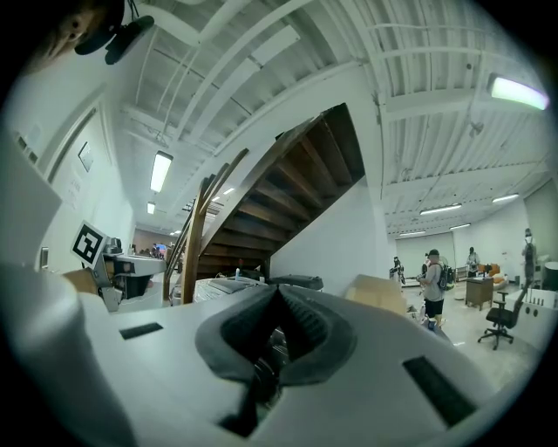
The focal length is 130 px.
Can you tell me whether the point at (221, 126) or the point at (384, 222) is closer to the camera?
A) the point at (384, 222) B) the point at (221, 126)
B
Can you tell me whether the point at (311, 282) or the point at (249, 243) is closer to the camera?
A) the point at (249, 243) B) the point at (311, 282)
B
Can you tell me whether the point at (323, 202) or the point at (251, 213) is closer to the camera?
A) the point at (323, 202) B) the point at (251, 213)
B
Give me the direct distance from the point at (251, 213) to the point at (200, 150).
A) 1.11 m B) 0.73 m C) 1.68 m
A
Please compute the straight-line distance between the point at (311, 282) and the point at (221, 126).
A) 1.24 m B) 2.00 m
B
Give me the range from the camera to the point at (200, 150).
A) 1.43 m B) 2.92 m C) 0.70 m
A
